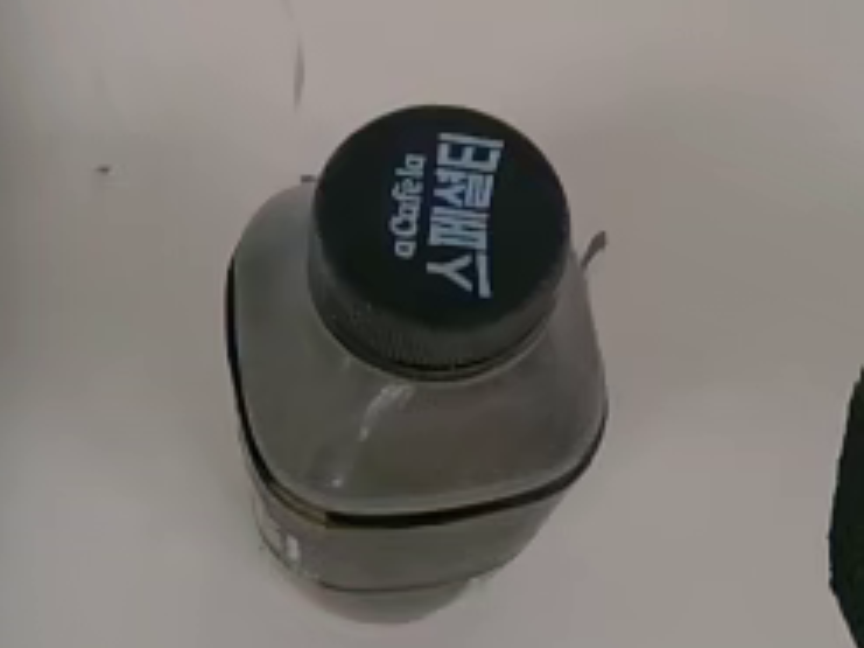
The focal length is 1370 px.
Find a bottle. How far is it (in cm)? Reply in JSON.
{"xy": [414, 380], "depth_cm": 20.9}
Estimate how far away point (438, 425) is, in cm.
21.6
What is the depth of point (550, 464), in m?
0.232
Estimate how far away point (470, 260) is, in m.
0.198
